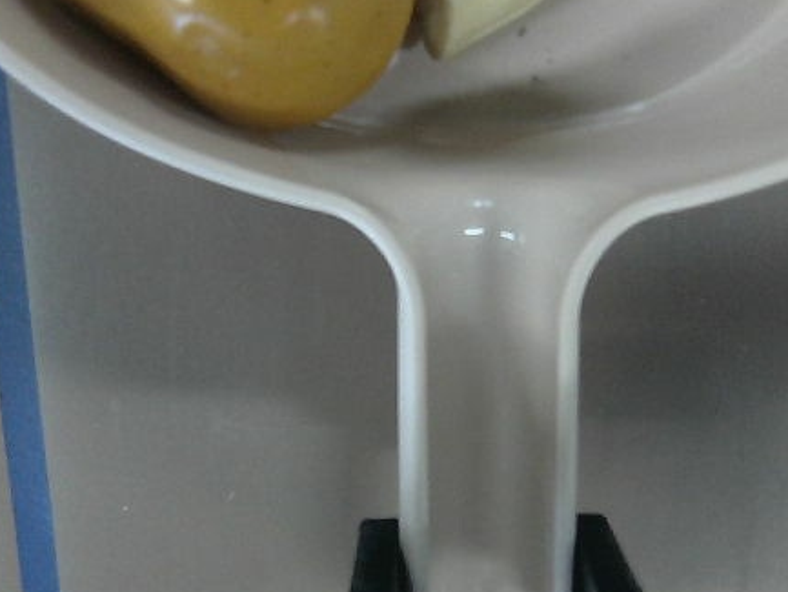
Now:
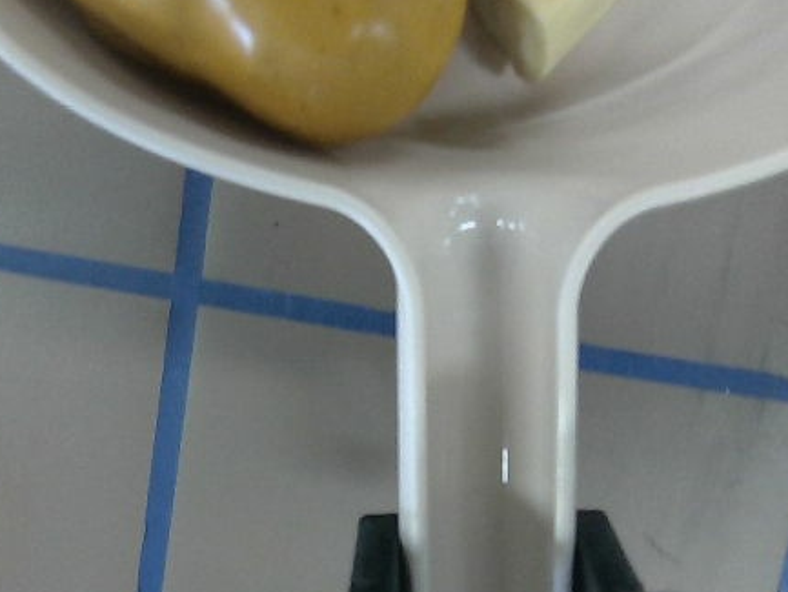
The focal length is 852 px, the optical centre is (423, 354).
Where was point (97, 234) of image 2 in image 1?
out of view
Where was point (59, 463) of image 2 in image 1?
out of view
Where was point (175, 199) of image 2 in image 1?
out of view
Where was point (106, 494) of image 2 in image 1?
out of view
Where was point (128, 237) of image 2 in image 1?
out of view
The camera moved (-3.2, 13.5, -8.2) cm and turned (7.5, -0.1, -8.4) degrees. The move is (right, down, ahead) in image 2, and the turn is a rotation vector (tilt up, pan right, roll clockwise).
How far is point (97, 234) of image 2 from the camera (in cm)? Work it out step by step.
Same point in image 1: out of view, so can't triangulate
Depth by eye: about 30.2 cm
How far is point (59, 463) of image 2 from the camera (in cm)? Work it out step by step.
Same point in image 1: out of view, so can't triangulate
Depth by eye: about 31.5 cm
